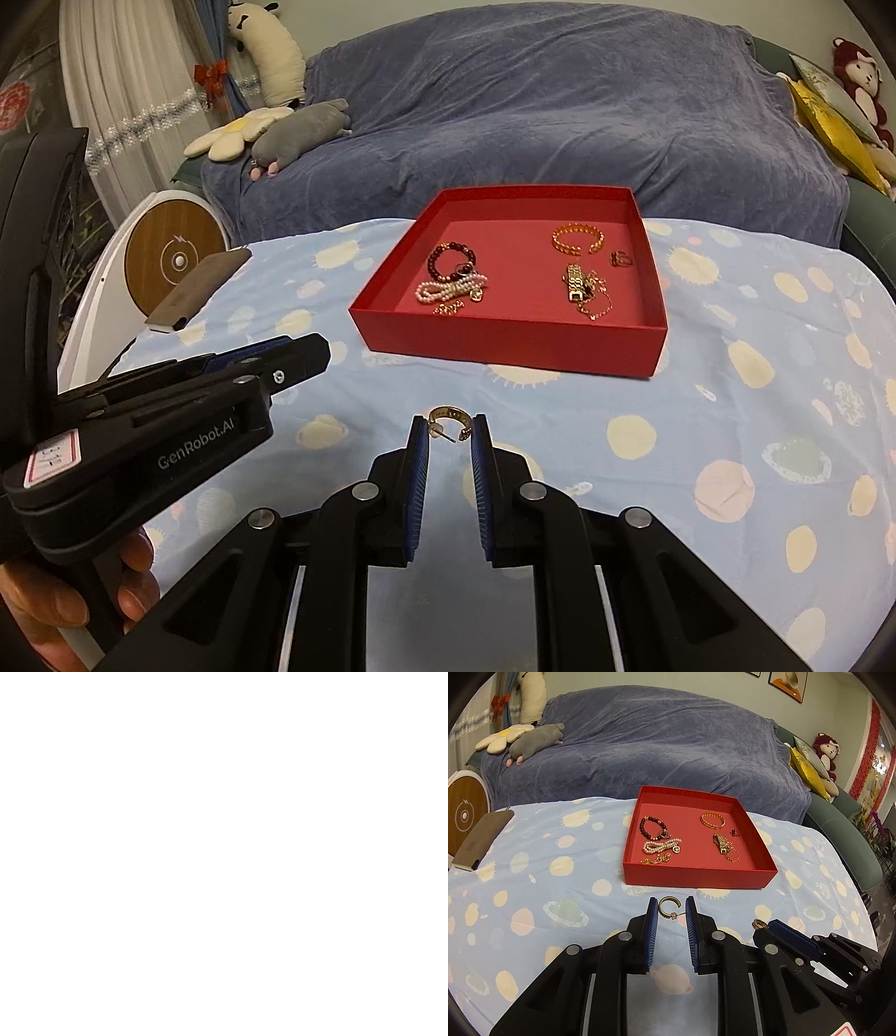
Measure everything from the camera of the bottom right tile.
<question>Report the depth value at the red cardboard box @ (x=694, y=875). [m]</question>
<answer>I'd estimate 0.24 meters.</answer>
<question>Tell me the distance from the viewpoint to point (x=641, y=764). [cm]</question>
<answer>72 centimeters or so.</answer>
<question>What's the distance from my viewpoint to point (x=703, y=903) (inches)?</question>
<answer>Around 10 inches.</answer>
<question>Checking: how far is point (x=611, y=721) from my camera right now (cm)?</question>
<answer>It's 84 centimeters away.</answer>
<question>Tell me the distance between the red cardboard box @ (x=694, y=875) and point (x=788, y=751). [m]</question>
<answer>That's roughly 1.61 meters.</answer>
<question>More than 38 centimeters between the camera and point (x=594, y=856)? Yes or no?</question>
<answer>no</answer>
